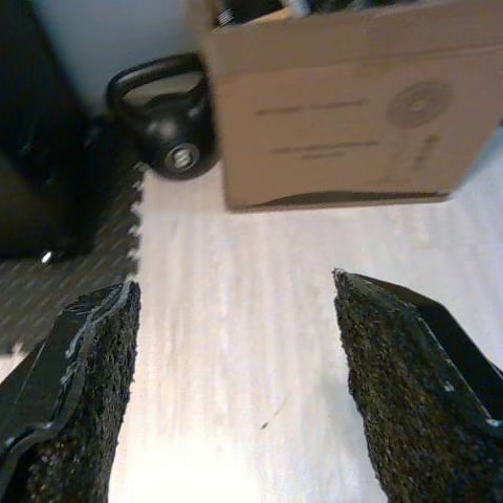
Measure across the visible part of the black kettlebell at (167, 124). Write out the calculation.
True size ≈ 24.5 cm
Endpoints: (147, 63), (186, 179)
Size in the image = sqrt((186 - 147)^2 + (179 - 63)^2) = 122 px
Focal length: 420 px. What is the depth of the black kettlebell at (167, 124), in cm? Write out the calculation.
Distance from the camera = focal length * true size / size in the image = 420 * 24.5 / 122 = 84.3 cm
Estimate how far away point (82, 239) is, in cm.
86.1
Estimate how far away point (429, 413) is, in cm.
6.8
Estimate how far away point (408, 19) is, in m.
0.480
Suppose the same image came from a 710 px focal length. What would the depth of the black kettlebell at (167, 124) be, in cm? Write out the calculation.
Distance from the camera = focal length * true size / size in the image = 710 * 24.5 / 122 = 142.6 cm
